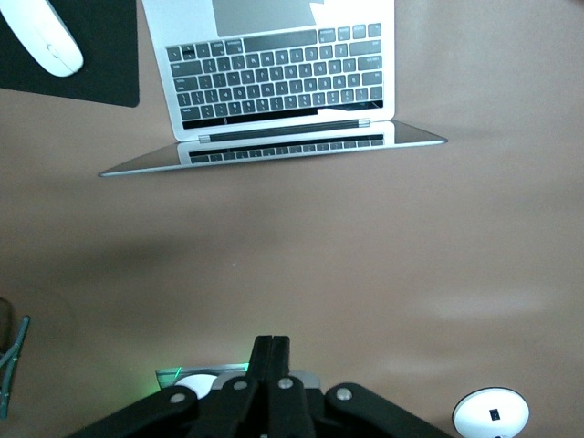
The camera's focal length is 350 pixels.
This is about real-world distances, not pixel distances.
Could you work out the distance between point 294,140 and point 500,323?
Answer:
0.475m.
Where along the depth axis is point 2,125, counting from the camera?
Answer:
0.493m.
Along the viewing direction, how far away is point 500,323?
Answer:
0.604m.
